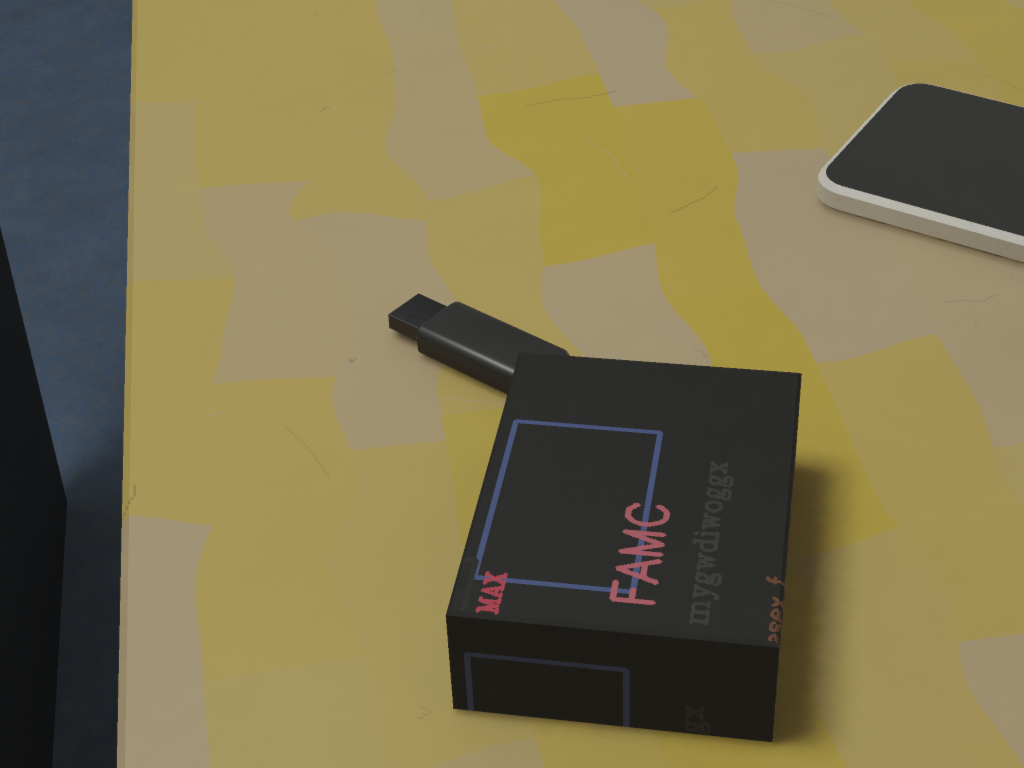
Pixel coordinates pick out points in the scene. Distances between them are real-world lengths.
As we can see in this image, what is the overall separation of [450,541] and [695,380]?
0.216 ft

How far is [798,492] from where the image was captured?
0.430 meters

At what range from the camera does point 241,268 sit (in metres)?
0.511

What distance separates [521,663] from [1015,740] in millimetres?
99

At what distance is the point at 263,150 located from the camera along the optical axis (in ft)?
1.839

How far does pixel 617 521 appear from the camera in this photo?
382 mm

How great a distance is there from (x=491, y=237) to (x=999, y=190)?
140 mm

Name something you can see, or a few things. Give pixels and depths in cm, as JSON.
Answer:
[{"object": "box", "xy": [630, 548], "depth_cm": 37.6}]

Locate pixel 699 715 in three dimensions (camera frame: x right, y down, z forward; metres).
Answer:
(0.037, 0.065, 0.369)

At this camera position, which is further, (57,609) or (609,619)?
(57,609)

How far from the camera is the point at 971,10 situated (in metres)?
0.615

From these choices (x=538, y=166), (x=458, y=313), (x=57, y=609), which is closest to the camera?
(x=458, y=313)

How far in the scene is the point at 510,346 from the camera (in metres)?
0.463

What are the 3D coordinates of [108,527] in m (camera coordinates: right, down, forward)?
(-0.350, 0.125, 1.624)

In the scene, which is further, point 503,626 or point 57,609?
point 57,609

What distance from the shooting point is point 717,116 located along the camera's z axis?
56.7 cm

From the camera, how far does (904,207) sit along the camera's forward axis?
20.05 inches

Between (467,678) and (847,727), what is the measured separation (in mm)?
77
